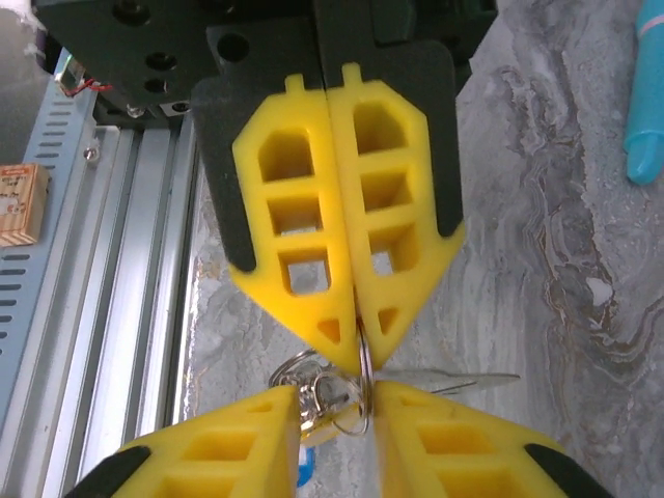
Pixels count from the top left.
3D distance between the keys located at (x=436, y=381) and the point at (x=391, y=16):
230 mm.
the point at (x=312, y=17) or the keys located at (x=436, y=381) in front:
The point at (x=312, y=17).
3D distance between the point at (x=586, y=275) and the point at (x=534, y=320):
58 mm.
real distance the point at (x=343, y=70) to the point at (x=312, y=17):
13 mm.
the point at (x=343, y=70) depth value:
79 mm.
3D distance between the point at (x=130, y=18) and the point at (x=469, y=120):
323 mm.
